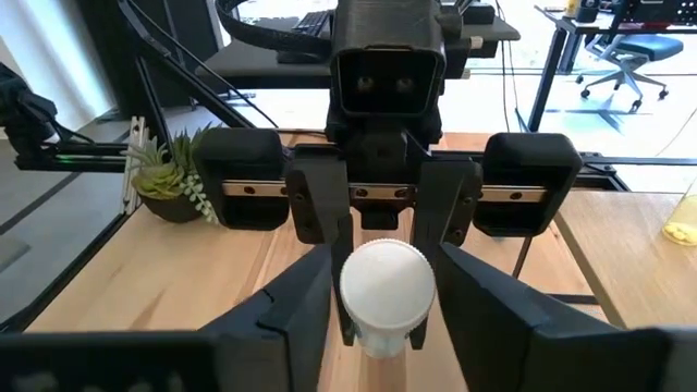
Going sideways from the left border of the picture to the white cap at (388, 281), would the path cross the yellow bottle at (681, 224)'s horizontal position?
=> No
To list the yellow bottle at (681, 224) after the white cap at (388, 281) when naming things across the image from one edge to the other, which edge, left or right, do you begin at?
=> Left
